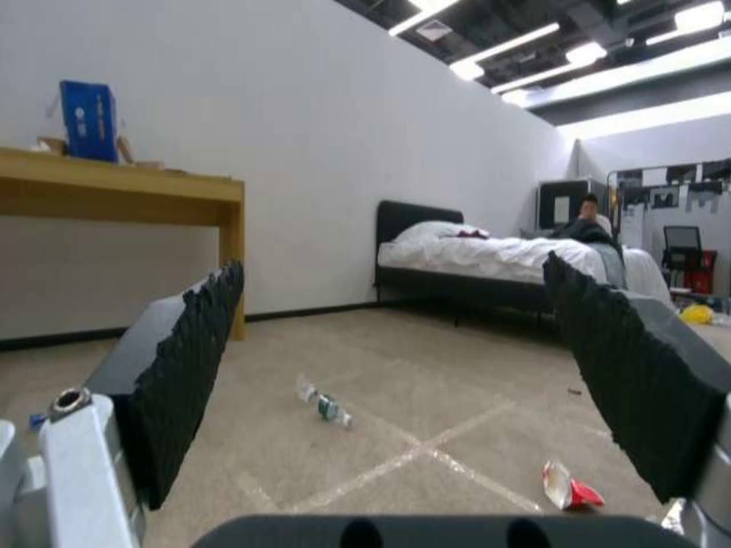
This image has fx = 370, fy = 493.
Taking 5 ft as the threshold, is point <194, 245> beyond it from the camera? Format: JSON
Answer: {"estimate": true}
Point <445, 225> from point <194, 245>, distance (feet)? Format: JSON
Answer: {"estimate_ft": 7.5}
Which object has the greater depth, point <305, 87> or point <379, 62>? Format: JSON
Answer: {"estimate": "point <379, 62>"}
Give the range difference of point <445, 225> relative to point <311, 479>. (Unit: feet) Format: JSON
Answer: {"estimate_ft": 8.8}
Point <412, 101>: less than 29 ft from camera? Format: JSON
Answer: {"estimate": true}
